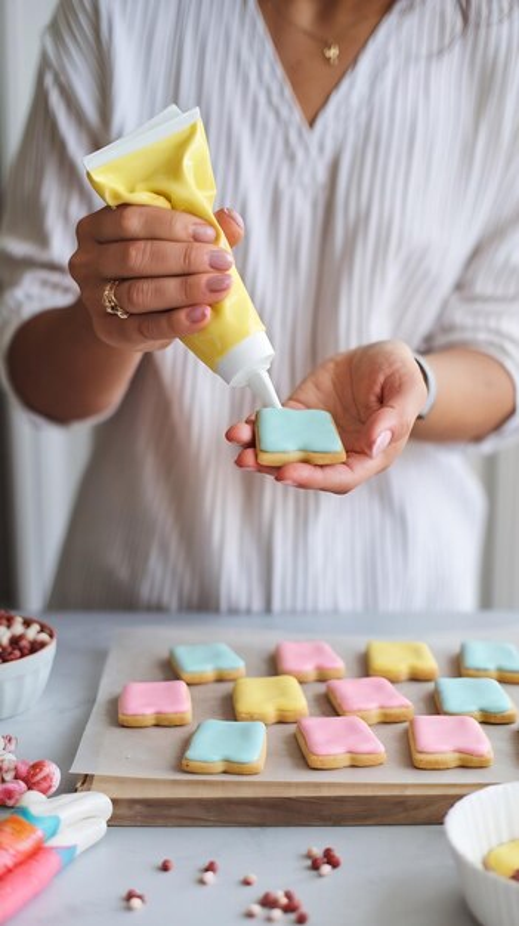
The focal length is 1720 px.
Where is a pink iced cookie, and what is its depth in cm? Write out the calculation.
Location: (337, 743)
Edge pixels: (296, 735), (385, 750)
Apparent span = sqrt((385 - 296)^2 + (750 - 735)^2) = 90 px
Physical span ≈ 5.5 cm
Distance = focal length * physical span / apparent span = 1720 * 5.5 / 90 = 105.1 cm
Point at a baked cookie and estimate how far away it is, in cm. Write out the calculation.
Location: (296, 437)
Edge pixels: (256, 432), (342, 444)
Apparent span = sqrt((342 - 256)^2 + (444 - 432)^2) = 87 px
Physical span ≈ 5.7 cm
Distance = focal length * physical span / apparent span = 1720 * 5.7 / 87 = 112.7 cm
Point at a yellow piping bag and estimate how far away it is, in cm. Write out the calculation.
Location: (191, 190)
Edge pixels: (141, 127), (265, 403)
Apparent span = sqrt((265 - 141)^2 + (403 - 127)^2) = 303 px
Physical span ≈ 18.6 cm
Distance = focal length * physical span / apparent span = 1720 * 18.6 / 303 = 105.6 cm
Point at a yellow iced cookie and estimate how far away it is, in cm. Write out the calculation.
Location: (269, 698)
Edge pixels: (232, 697), (305, 701)
Apparent span = sqrt((305 - 232)^2 + (701 - 697)^2) = 73 px
Physical span ≈ 4.7 cm
Distance = focal length * physical span / apparent span = 1720 * 4.7 / 73 = 110.7 cm
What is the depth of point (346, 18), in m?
1.358
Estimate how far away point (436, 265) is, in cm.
137.9
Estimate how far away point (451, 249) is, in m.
1.381
